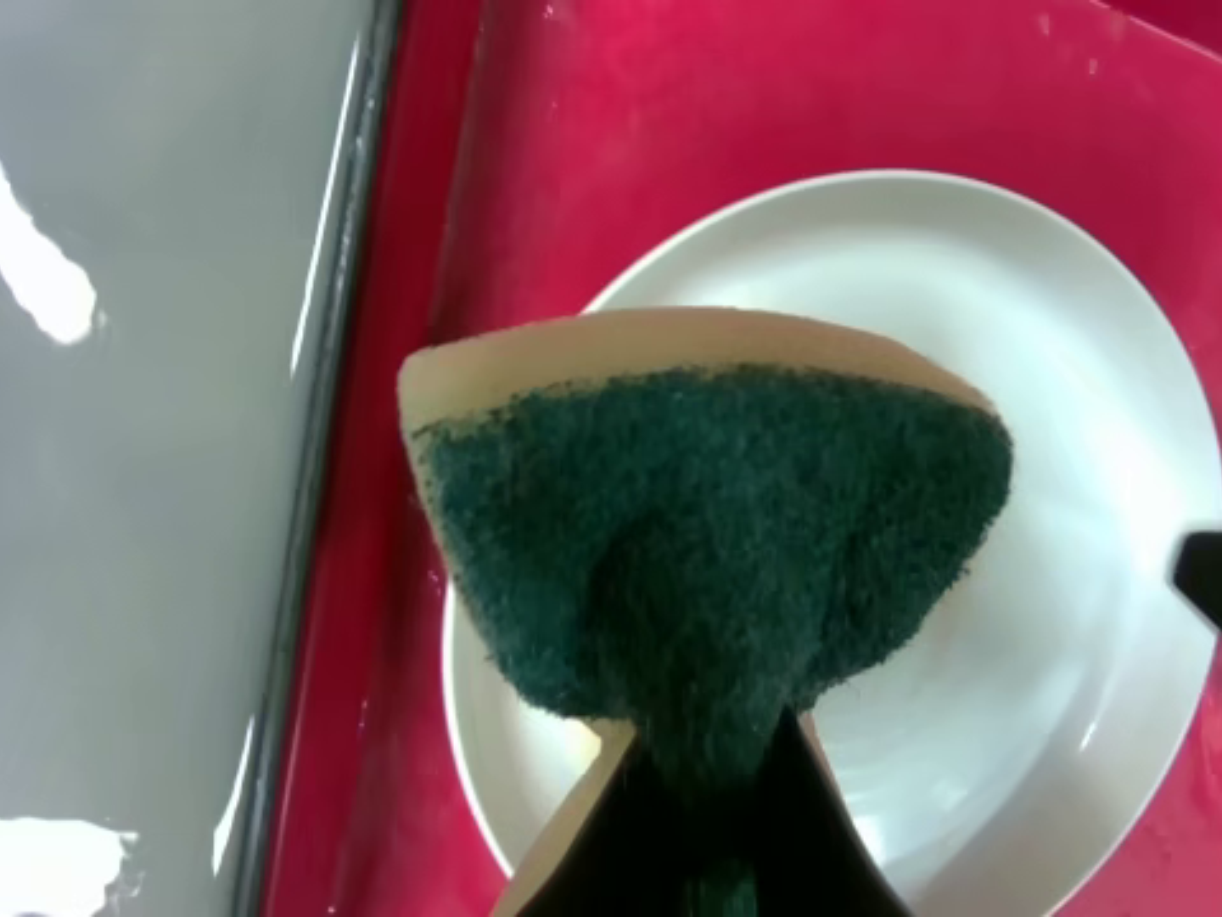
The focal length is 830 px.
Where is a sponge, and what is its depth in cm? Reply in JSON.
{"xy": [714, 480], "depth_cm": 7.3}
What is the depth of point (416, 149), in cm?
15.0
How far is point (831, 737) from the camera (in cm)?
20.1
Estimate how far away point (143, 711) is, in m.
0.151
